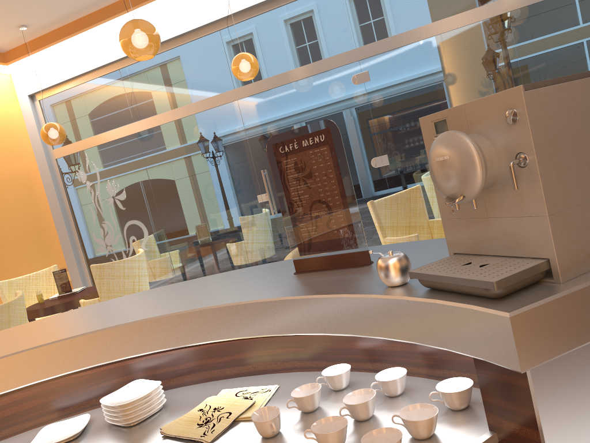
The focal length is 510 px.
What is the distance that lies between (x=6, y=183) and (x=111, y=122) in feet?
5.60

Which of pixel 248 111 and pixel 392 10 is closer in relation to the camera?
pixel 392 10

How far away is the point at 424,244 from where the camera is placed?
1497 mm

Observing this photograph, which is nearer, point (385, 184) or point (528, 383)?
point (528, 383)

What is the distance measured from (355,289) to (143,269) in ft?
15.0

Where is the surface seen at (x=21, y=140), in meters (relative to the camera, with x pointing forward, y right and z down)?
(7.60, -4.08, -1.20)

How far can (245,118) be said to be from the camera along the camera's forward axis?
21.6 ft

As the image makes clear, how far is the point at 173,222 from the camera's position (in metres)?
7.23

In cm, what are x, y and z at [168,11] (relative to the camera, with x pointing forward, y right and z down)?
(660, -163, -270)

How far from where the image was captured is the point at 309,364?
149cm

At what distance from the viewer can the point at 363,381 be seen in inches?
52.8

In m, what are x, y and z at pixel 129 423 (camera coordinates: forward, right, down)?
(1.41, -0.46, 0.55)

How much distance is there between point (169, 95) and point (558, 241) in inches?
261

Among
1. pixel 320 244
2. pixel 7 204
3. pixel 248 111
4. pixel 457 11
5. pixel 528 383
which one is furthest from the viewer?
pixel 7 204

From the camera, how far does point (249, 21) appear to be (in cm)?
634

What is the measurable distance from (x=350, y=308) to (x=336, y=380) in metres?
0.27

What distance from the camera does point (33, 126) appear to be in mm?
7686

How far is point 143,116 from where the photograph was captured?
7.10 metres

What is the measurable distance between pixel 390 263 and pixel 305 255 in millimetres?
466

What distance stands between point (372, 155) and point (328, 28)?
5.18ft

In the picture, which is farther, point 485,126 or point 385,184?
point 385,184

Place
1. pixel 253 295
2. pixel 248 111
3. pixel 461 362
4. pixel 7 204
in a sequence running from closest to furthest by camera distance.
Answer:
pixel 461 362 < pixel 253 295 < pixel 248 111 < pixel 7 204

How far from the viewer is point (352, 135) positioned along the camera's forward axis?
20.1ft
